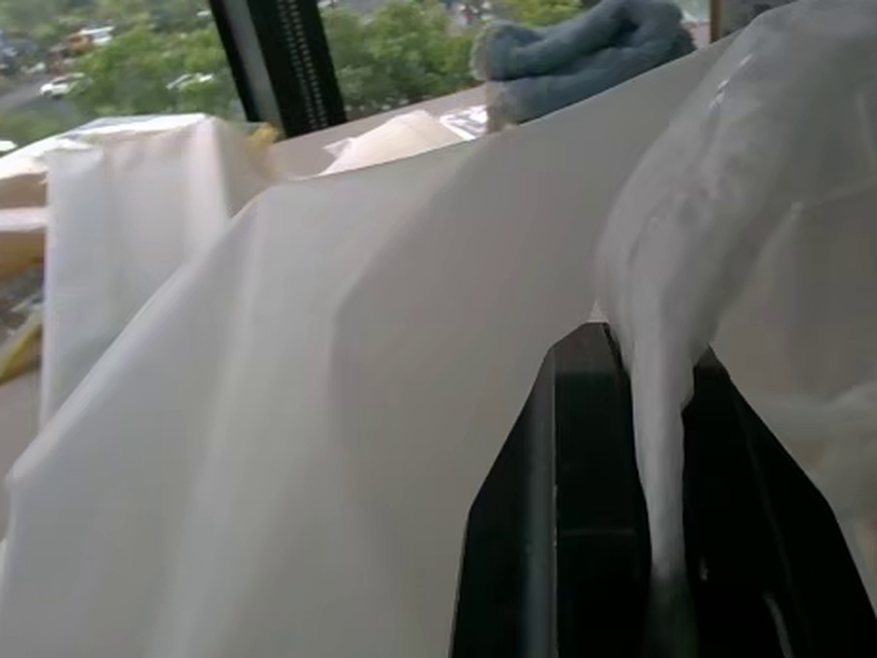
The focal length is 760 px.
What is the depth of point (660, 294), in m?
0.072
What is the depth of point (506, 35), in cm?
41.4
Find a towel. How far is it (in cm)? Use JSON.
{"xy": [544, 69], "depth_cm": 40.4}
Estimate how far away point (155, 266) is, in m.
0.326
